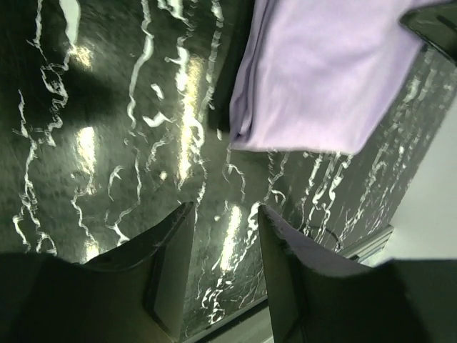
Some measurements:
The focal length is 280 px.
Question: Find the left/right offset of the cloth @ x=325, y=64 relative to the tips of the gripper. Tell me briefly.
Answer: From here, 9.1 centimetres right.

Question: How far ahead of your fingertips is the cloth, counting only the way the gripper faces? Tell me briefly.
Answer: Approx. 16.3 centimetres.

